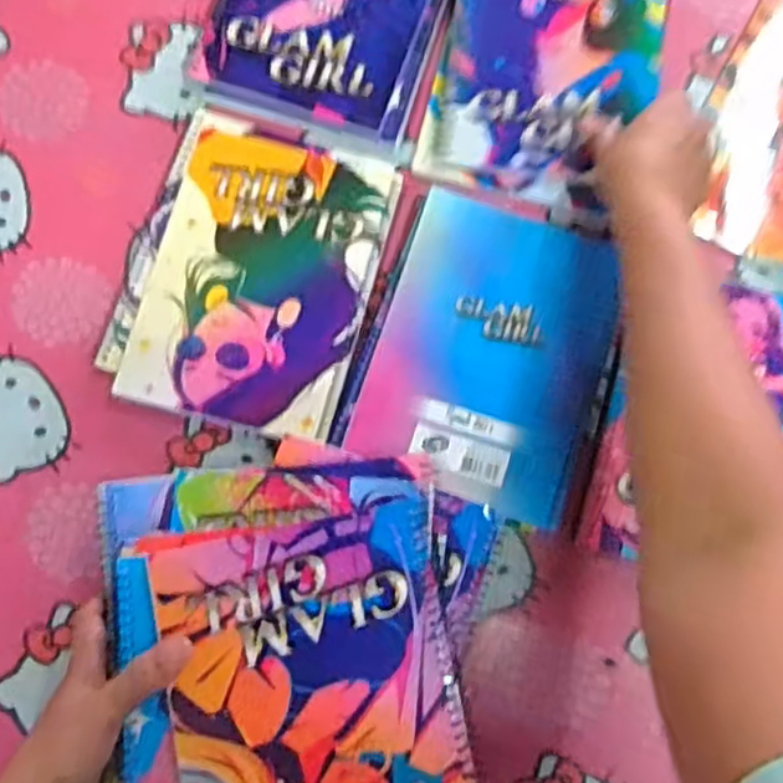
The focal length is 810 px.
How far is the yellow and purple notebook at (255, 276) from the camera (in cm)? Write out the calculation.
Edges: (283, 126), (201, 416)
Actual size ≈ 20.7 cm
Apparent size = √((283 − 201)² + (416 − 126)²) = 301 px
Distance = focal length × actual size ÷ apparent size = 810 × 20.7 ÷ 301 = 55.7 cm
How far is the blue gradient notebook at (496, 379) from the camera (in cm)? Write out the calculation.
Edges: (542, 222), (450, 491)
Actual size ≈ 18.9 cm
Apparent size = √((542 − 450)² + (491 − 222)²) = 284 px
Distance = focal length × actual size ÷ apparent size = 810 × 18.9 ÷ 284 = 53.9 cm
